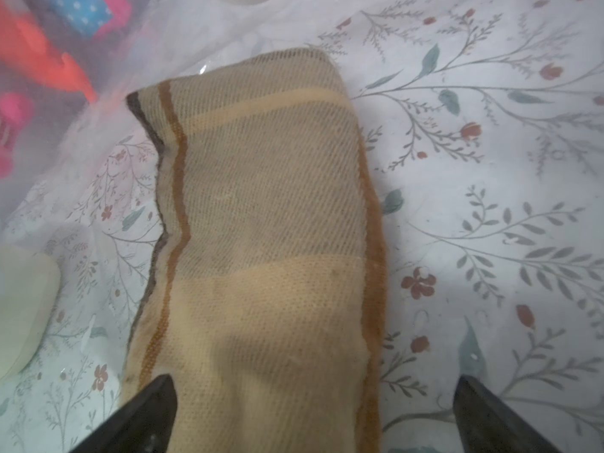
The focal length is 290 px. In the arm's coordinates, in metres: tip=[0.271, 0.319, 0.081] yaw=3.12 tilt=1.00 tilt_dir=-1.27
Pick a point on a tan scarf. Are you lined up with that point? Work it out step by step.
Tan scarf: at (264, 201)
Spot straight below the gripper: (373, 392)
Offset right in the picture ≈ -0.032 m
Offset up in the picture ≈ 0.081 m
Picture right, in the arm's axes = (cos(yaw), sin(yaw)) = (cos(3.12), sin(3.12)) = (-1.000, 0.022)
Picture up, in the arm's axes = (-sin(yaw), cos(yaw)) = (-0.022, -1.000)
Move = offset right × picture right + offset up × picture up = -0.032 × (-1.000, 0.022) + 0.081 × (-0.022, -1.000) = (0.030, -0.082) m
Goal = tip + move = (0.271, 0.319) + (0.030, -0.082) = (0.301, 0.237) m
Length of the move = √(0.030² + (-0.082)²) = 0.087 m
Lined up (within 0.02 m)? 0.087 ≥ 0.02, so no
